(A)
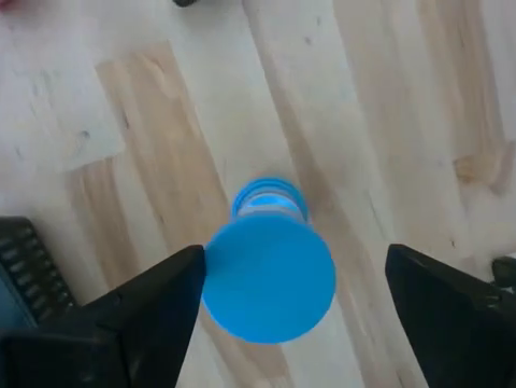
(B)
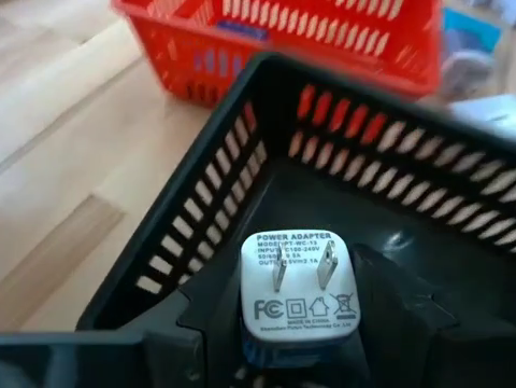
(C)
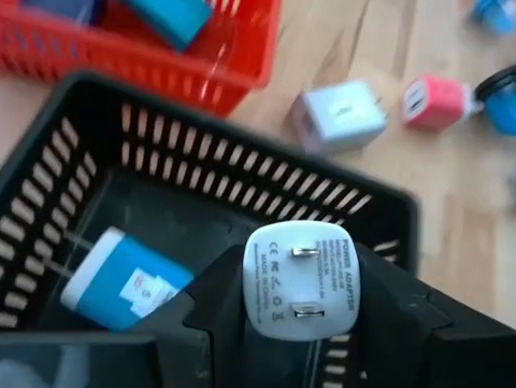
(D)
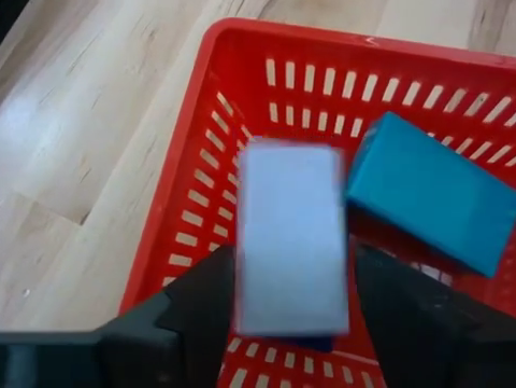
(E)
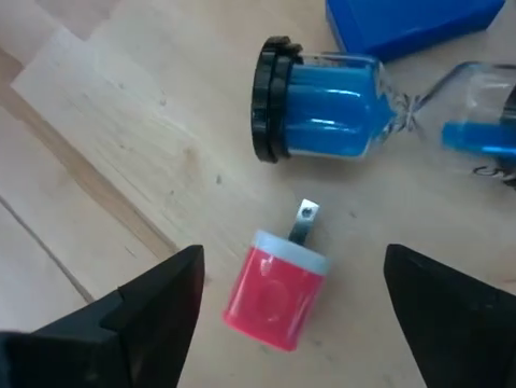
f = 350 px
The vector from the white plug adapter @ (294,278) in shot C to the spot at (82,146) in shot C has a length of 113 millimetres.
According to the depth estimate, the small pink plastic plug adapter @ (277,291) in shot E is 115 millimetres from the camera.
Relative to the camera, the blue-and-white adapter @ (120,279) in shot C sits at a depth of 128 millimetres.
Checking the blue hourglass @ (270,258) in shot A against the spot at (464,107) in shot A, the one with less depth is the blue hourglass @ (270,258) in shot A.
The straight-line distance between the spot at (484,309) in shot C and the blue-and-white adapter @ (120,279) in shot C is 207 millimetres.
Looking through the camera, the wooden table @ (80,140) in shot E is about 176 millimetres away.
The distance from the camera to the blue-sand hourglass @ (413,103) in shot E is 138 millimetres.
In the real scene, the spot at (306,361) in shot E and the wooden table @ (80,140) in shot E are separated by 148 millimetres, point to point.
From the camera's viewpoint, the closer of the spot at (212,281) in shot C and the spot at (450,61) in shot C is the spot at (212,281) in shot C.
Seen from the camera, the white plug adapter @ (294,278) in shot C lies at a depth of 85 millimetres.
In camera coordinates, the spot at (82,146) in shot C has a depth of 149 millimetres.
